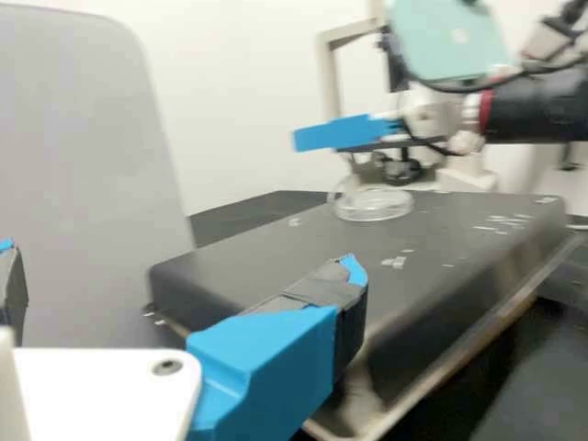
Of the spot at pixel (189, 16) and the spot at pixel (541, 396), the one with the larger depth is the spot at pixel (189, 16).
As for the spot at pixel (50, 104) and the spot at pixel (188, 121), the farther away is the spot at pixel (188, 121).
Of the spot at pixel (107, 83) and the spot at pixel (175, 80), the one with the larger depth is the spot at pixel (175, 80).
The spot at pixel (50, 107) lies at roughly 12 inches from the camera.
